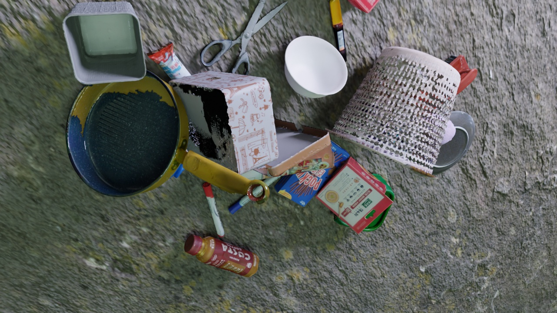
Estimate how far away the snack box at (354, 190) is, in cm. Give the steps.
Opposite edges: (333, 175), (378, 216)
Actual size: about 13.2 cm
Size in pixels = sqrt((378 - 333)^2 + (216 - 175)^2) = 61 px
Focal length: about 400 px
Depth = focal length * actual size / size in pixels = 400 * 13.2 / 61 = 86.6 cm
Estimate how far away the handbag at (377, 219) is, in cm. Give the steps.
Opposite edges: (382, 176), (339, 224)
Actual size: about 15.2 cm
Size in pixels = sqrt((382 - 339)^2 + (224 - 176)^2) = 64 px
Depth = focal length * actual size / size in pixels = 400 * 15.2 / 64 = 95.0 cm
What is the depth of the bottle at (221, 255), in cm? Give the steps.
Opposite edges: (185, 241), (257, 268)
Actual size: about 17.1 cm
Size in pixels = sqrt((257 - 185)^2 + (268 - 241)^2) = 77 px
Depth = focal length * actual size / size in pixels = 400 * 17.1 / 77 = 88.8 cm
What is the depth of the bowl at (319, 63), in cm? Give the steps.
Opposite edges: (284, 67), (347, 67)
Actual size: about 11.1 cm
Size in pixels = 347 - 284 = 63 px
Depth = focal length * actual size / size in pixels = 400 * 11.1 / 63 = 70.5 cm
